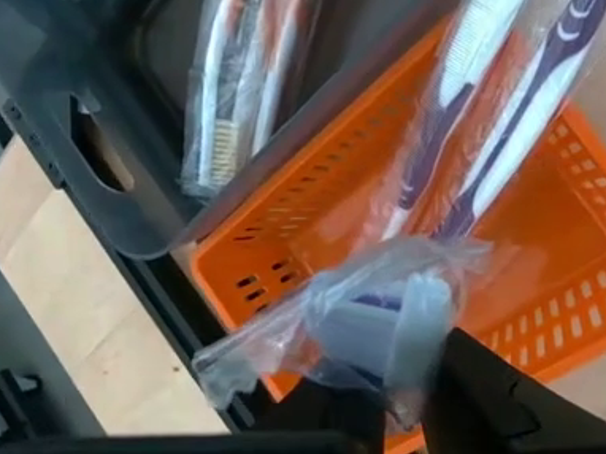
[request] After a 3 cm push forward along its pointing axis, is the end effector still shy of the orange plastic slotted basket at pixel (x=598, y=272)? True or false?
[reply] true
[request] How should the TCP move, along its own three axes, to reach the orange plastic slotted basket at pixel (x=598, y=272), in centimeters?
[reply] Using the gripper's own axes, the move from the fingertips to the orange plastic slotted basket at pixel (x=598, y=272) is 8.4 cm right, 2.3 cm down and 8.1 cm forward.
